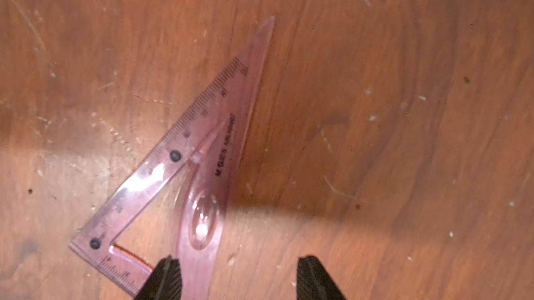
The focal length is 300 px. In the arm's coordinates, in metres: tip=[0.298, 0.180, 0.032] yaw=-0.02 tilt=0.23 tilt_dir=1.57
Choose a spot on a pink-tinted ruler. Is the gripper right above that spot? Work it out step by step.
Pink-tinted ruler: pixel (203, 142)
Going straight down, the gripper lands at: (246, 231)
Error right in the picture ≈ -0.016 m
Error up in the picture ≈ 0.035 m
Picture right, in the arm's axes = (cos(yaw), sin(yaw)) = (cos(-0.02), sin(-0.02)) = (1.000, -0.020)
Picture up, in the arm's axes = (-sin(yaw), cos(yaw)) = (0.020, 1.000)
Move = error right × picture right + error up × picture up = -0.016 × (1.000, -0.020) + 0.035 × (0.020, 1.000) = (-0.015, 0.035) m
Target = tip + move = (0.298, 0.180) + (-0.015, 0.035) = (0.283, 0.215) m
Length of the move = √((-0.015)² + 0.035²) = 0.038 m
Lined up (within 0.02 m)? 0.038 ≥ 0.02, so no
